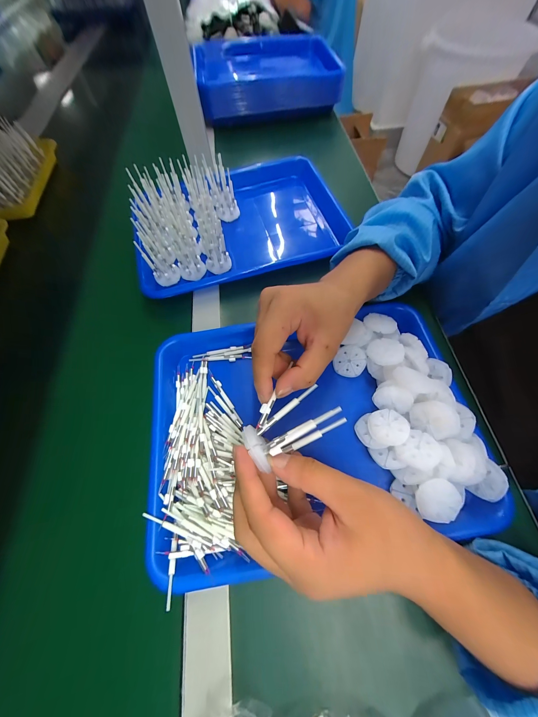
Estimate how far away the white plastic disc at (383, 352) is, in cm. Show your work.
Opposite edges: (366, 351), (404, 351)
True span: about 4.4 cm
Apparent span = 404 - 366 = 38 px
Focal length: about 240 px
Distance = focal length * true span / apparent span = 240 * 4.4 / 38 = 27.8 cm
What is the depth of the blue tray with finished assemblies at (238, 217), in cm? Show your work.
Opposite edges: (137, 268), (350, 222)
True span: about 35.1 cm
Apparent span = sqrt((350 - 137)^2 + (268 - 222)^2) = 218 px
Distance = focal length * true span / apparent span = 240 * 35.1 / 218 = 38.6 cm
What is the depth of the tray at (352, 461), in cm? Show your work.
Opposite edges: (145, 561), (512, 494)
True span: about 40.3 cm
Apparent span = sqrt((512 - 145)^2 + (561 - 494)^2) = 373 px
Distance = focal length * true span / apparent span = 240 * 40.3 / 373 = 25.9 cm
